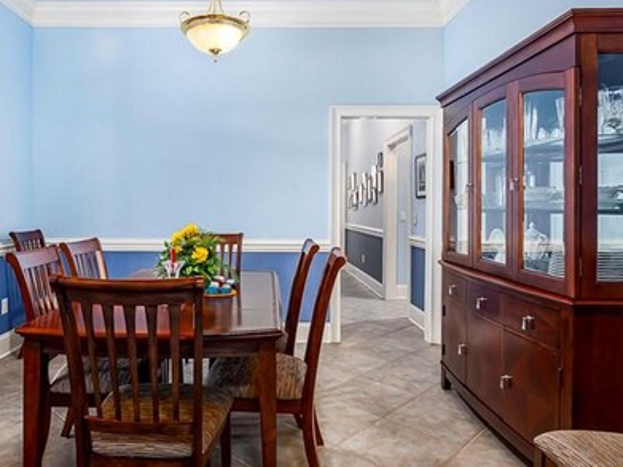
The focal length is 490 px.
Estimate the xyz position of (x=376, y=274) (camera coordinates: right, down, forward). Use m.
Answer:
(0.87, 0.55, 6.90)

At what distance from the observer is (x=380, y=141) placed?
22.9ft

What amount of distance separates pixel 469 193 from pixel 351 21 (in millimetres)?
2118

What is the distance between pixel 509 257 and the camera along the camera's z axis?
2.41 m

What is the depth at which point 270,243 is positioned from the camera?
4.21m

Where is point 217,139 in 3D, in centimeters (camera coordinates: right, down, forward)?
(-82, -82, 412)

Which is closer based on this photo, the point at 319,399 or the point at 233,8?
the point at 319,399

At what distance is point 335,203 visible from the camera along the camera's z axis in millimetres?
4223

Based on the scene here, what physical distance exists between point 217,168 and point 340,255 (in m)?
2.34

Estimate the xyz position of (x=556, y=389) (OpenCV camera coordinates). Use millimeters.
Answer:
(958, 606, 2083)

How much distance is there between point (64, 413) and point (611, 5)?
3.49 metres

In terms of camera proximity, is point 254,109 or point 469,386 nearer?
point 469,386

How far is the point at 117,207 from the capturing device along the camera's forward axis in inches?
161

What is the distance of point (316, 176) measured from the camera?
13.8ft

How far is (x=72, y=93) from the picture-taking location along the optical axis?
13.0 feet

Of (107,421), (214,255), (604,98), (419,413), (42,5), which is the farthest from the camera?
(42,5)

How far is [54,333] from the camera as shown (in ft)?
5.43

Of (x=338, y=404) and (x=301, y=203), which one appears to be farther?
(x=301, y=203)

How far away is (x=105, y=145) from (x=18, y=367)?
6.10 ft

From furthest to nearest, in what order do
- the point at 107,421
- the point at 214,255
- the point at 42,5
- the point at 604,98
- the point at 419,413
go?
the point at 42,5, the point at 419,413, the point at 214,255, the point at 604,98, the point at 107,421

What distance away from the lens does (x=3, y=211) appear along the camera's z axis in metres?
3.57

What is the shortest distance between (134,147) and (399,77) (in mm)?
2375

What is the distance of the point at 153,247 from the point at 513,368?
293cm
